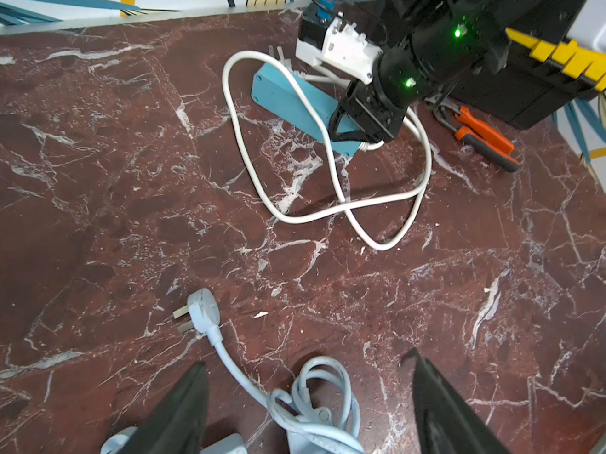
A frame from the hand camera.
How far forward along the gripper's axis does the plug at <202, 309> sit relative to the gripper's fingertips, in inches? About 5.7 in.
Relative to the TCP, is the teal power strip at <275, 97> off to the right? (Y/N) N.
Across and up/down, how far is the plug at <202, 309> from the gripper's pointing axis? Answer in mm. 98 mm to the left, 124 mm down.
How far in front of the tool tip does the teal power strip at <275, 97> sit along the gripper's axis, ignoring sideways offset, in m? About 0.356 m.
